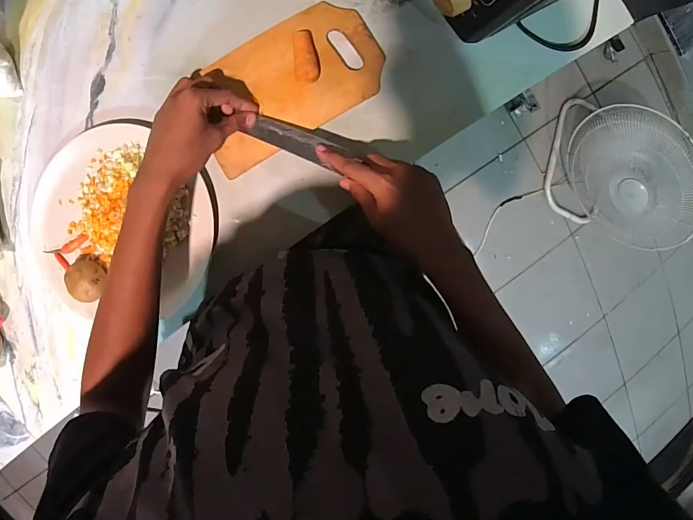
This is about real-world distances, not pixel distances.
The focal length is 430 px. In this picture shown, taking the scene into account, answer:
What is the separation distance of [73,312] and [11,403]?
233mm

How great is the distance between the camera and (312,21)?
0.463 meters

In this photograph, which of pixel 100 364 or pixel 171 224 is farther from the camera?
pixel 171 224

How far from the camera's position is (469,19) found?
1.409 feet

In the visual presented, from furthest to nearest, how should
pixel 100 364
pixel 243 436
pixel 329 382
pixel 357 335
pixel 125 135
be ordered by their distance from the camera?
pixel 125 135
pixel 100 364
pixel 357 335
pixel 329 382
pixel 243 436

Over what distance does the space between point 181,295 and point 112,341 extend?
5.60 inches

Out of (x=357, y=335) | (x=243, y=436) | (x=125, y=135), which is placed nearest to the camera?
(x=243, y=436)

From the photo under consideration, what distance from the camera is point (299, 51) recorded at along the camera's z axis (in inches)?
17.58

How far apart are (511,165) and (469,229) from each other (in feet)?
0.918

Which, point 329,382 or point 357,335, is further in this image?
point 357,335

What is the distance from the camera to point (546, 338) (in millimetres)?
1622

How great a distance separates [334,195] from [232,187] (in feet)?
0.393

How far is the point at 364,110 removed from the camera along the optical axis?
0.496 meters

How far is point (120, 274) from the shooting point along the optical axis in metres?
0.373

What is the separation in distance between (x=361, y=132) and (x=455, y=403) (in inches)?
14.15

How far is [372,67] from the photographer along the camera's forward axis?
0.480 metres

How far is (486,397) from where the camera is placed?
0.236m

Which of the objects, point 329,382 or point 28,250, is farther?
point 28,250

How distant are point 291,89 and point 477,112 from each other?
9.18 inches

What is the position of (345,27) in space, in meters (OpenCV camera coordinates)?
(0.004, -0.278, 0.464)

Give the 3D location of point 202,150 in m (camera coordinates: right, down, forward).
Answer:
(-0.142, -0.112, 0.410)

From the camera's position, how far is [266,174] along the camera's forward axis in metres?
0.489

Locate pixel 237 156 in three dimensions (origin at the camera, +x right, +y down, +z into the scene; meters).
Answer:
(-0.123, -0.121, 0.481)
